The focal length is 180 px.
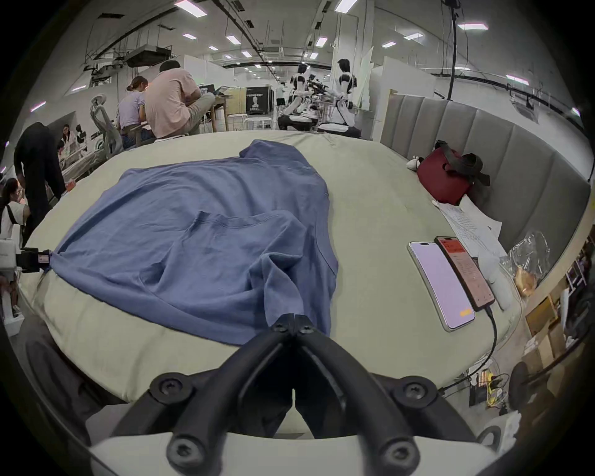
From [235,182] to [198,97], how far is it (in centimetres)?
149.5

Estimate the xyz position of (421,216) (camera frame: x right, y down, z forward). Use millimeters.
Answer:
(284, -50, 337)

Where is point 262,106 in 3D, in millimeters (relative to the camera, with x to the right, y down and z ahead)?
(-1320, -5084, 5527)

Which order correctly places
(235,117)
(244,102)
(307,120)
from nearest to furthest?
(235,117), (307,120), (244,102)

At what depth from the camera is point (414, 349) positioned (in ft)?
0.456

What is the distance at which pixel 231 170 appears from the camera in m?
0.380

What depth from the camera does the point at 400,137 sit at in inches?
28.35

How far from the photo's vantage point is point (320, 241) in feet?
0.792

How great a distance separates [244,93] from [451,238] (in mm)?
7581

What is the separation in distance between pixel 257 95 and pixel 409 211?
7450 millimetres

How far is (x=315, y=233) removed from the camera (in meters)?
0.251

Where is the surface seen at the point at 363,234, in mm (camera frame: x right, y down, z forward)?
(107, -6, 273)

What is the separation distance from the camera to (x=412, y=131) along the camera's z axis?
619mm

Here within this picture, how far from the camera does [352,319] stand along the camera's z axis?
0.555 feet

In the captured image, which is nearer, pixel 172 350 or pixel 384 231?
pixel 172 350

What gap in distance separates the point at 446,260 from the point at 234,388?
0.337m

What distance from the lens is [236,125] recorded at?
2.304 metres

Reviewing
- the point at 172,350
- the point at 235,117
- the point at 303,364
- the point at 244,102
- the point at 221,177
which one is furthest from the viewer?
the point at 244,102

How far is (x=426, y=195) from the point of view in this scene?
16.96 inches

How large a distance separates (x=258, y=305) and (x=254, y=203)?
18.9 cm

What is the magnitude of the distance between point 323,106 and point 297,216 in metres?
3.800

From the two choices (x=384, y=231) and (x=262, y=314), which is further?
(x=384, y=231)

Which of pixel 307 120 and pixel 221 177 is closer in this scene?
pixel 221 177
